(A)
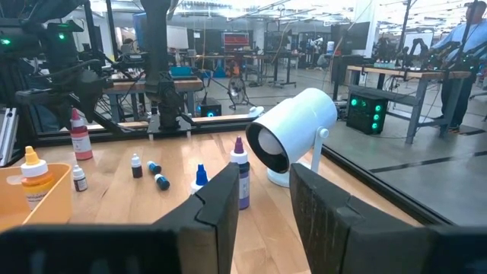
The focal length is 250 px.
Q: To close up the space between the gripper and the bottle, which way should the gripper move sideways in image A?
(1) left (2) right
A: (1)
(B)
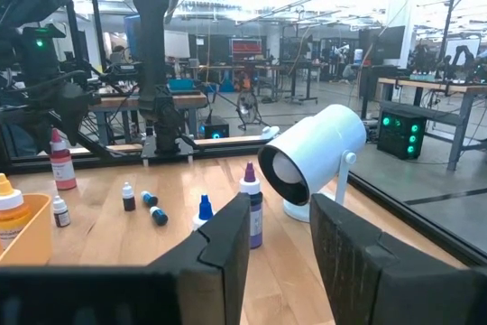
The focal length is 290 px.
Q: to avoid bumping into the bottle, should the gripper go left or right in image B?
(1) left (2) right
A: (2)
